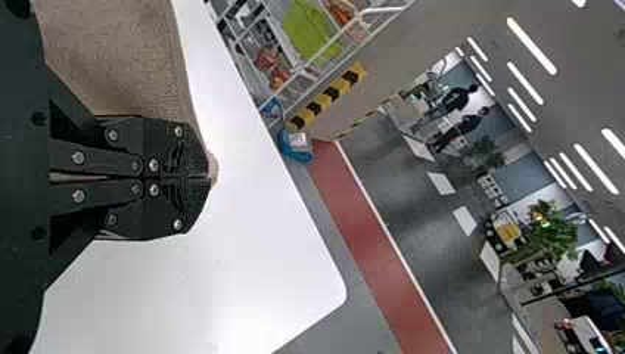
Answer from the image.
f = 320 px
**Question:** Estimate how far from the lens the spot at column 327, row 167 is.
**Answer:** 3004 mm

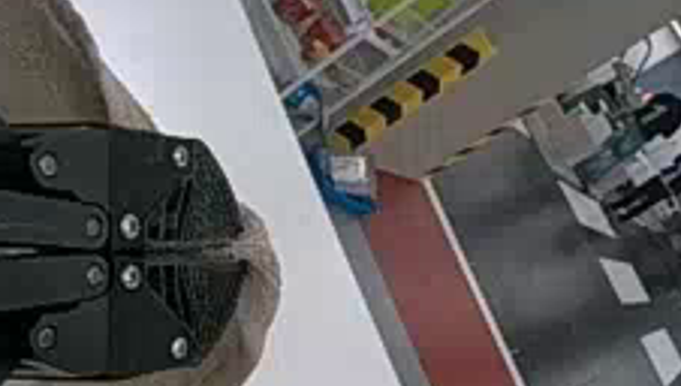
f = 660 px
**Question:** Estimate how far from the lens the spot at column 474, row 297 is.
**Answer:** 3296 mm

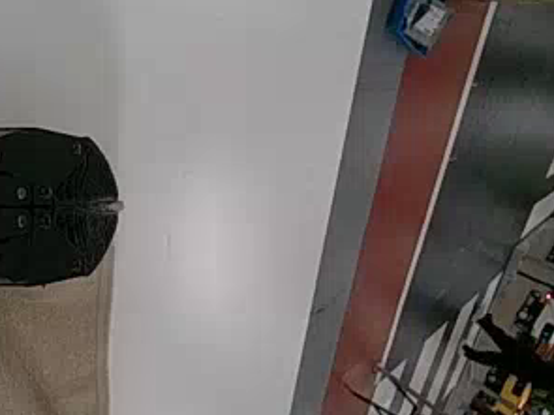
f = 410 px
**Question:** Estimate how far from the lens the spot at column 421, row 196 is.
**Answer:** 2868 mm

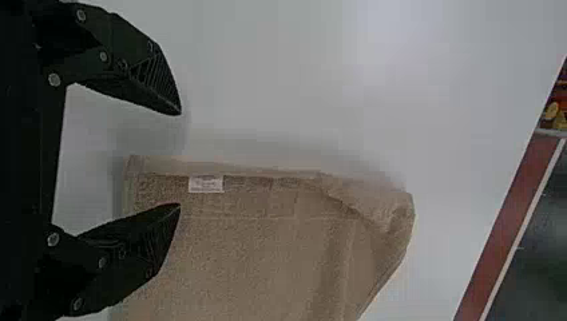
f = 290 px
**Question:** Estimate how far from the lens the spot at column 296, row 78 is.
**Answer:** 285 mm

